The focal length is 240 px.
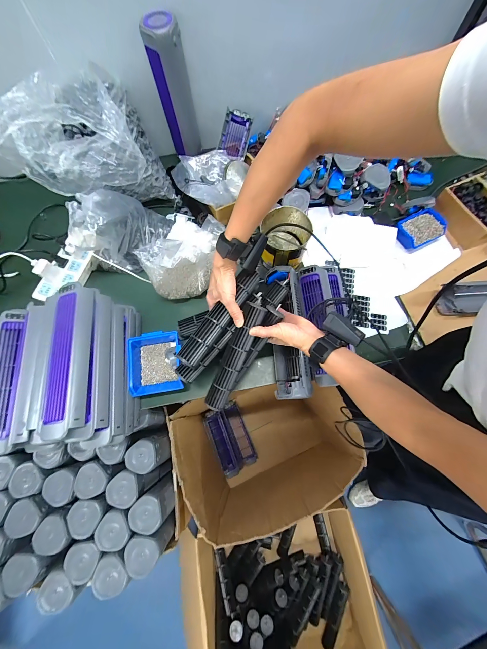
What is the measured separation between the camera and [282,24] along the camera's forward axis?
0.504 m

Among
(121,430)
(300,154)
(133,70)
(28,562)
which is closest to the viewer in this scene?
(300,154)

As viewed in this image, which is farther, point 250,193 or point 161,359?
point 161,359

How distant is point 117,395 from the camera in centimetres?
50.4

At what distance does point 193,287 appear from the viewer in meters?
0.609

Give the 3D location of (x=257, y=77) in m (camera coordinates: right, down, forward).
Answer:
(0.040, -0.698, 0.680)

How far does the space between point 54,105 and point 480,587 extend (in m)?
1.906

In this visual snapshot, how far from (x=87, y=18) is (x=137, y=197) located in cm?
38.1

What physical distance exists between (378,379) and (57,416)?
0.530 meters

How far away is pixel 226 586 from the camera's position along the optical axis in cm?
89.3

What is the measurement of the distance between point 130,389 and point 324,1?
0.863 m

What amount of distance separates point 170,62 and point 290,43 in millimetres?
291

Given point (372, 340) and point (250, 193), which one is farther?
point (372, 340)

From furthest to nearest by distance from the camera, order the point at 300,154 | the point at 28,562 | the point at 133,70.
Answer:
the point at 133,70 > the point at 28,562 > the point at 300,154

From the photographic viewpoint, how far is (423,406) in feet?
1.018

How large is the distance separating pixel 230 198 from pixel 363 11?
460 mm

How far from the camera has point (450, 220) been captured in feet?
2.406

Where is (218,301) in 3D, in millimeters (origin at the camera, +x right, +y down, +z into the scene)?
(-48, -44, 456)

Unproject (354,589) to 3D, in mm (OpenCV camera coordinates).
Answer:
(396, 946, 861)

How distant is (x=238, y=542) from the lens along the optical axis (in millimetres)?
629

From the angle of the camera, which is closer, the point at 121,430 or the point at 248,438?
the point at 121,430

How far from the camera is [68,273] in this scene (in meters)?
0.638

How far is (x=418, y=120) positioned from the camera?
21.4cm
